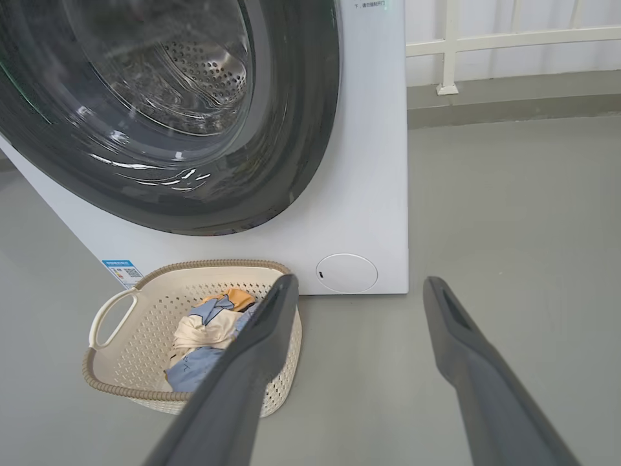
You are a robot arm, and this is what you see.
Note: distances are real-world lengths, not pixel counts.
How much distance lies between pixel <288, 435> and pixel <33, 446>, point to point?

0.435 m.

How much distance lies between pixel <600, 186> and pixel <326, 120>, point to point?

0.749 m.

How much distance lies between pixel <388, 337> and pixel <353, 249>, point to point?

0.169 m.

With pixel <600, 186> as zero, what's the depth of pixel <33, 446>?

-0.119 m.

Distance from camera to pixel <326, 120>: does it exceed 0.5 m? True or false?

False.

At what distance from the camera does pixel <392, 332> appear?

0.545 m.

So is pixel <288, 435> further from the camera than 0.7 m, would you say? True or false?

False.

